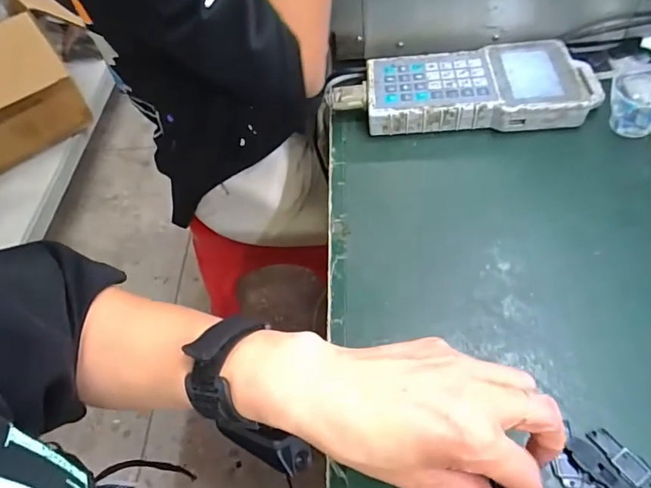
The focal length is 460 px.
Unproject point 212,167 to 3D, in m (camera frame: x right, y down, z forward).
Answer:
(-0.167, -0.112, 0.684)

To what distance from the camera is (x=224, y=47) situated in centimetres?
39.0

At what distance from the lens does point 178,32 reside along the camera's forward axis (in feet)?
1.277

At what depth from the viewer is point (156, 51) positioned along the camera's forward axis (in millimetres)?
439

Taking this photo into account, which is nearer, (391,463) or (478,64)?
(391,463)

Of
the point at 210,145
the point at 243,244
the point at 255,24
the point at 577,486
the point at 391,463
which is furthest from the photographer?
the point at 243,244

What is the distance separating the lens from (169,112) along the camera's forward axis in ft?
2.041

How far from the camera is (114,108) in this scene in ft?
5.840

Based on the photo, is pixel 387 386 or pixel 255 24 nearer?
pixel 387 386

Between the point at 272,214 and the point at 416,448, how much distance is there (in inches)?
18.44

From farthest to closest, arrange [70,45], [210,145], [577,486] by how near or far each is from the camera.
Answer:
[70,45], [210,145], [577,486]

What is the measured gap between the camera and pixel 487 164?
0.444 m

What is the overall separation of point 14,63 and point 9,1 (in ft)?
0.604

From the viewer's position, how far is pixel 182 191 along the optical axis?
0.726 metres

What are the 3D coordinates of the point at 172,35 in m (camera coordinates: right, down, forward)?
(-0.130, -0.177, 0.394)

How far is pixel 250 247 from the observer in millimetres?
759

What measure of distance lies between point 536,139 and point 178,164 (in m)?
0.490

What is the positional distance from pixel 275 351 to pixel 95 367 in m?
0.120

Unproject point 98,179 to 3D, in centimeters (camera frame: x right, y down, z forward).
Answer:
(-72.1, -20.3, 147.2)

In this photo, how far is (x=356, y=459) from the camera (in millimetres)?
230

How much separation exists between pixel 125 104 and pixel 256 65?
1571mm

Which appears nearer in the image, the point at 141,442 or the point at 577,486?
the point at 577,486

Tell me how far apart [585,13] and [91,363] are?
541 mm
